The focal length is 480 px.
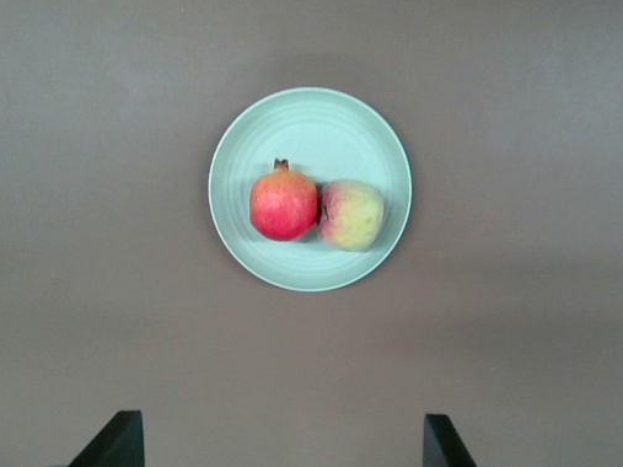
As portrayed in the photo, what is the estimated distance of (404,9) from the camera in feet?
1.70

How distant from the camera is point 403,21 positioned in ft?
1.70

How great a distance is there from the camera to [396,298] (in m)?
0.57

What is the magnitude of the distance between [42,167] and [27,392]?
295 millimetres

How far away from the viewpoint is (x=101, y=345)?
59.9 centimetres

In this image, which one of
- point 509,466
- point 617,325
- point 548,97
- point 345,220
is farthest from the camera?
point 509,466

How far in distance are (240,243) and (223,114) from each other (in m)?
0.15

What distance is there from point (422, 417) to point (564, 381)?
18.3 centimetres

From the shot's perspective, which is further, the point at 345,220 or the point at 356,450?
the point at 356,450

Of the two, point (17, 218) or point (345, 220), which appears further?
point (17, 218)

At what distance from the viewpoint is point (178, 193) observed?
1.844 feet

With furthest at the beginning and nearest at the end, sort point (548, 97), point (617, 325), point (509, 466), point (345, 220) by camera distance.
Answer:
point (509, 466) > point (617, 325) > point (548, 97) > point (345, 220)

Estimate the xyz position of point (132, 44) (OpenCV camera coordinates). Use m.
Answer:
(-0.199, -0.209, 0.536)

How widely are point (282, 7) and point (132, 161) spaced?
0.24m

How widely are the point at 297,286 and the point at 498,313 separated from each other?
246 mm

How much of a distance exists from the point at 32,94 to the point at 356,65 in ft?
1.21

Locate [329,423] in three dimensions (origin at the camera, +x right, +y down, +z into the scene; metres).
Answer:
(0.024, 0.245, 0.604)

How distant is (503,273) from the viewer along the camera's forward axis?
1.841 feet

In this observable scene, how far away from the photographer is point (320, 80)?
534mm

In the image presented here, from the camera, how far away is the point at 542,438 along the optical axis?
1.950ft

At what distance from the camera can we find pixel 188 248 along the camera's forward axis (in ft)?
1.88

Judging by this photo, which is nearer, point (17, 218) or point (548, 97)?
point (548, 97)

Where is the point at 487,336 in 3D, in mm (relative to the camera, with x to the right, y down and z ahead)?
(216, 126, 575)
